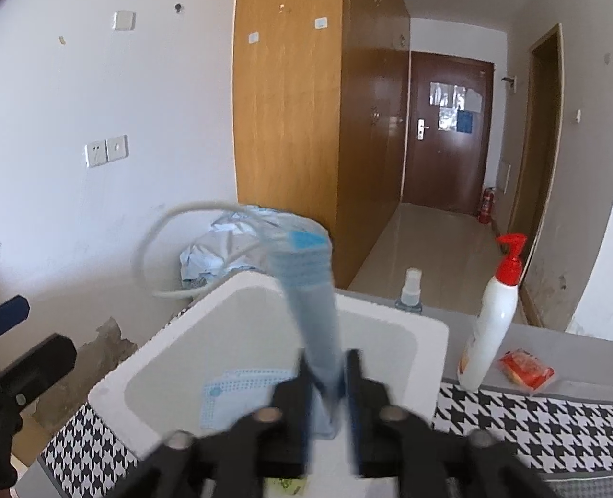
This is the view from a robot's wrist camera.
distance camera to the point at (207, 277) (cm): 119
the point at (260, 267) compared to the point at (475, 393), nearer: point at (475, 393)
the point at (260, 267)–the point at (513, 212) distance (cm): 239
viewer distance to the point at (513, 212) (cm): 221
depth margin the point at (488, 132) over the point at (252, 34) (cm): 167
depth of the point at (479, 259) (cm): 226
